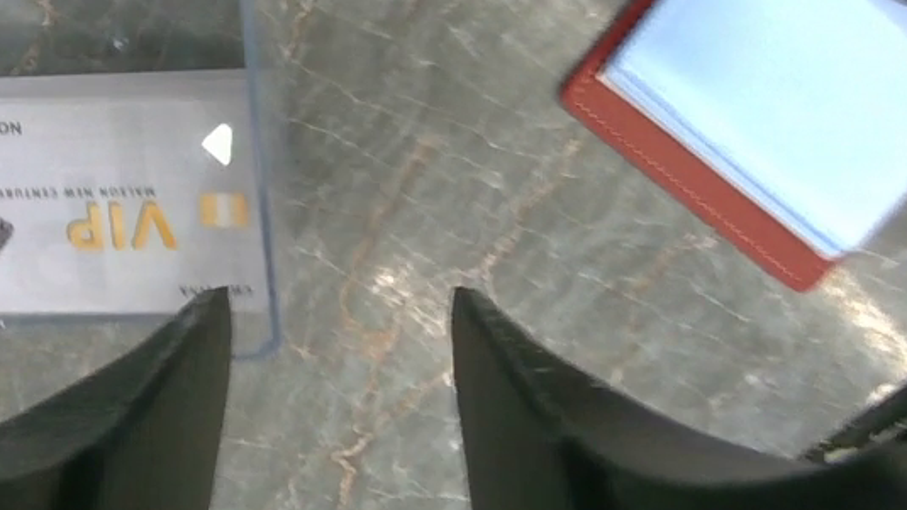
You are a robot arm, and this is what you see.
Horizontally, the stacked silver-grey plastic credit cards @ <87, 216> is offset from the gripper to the left.
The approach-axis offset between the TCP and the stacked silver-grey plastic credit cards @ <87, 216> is 3 centimetres.
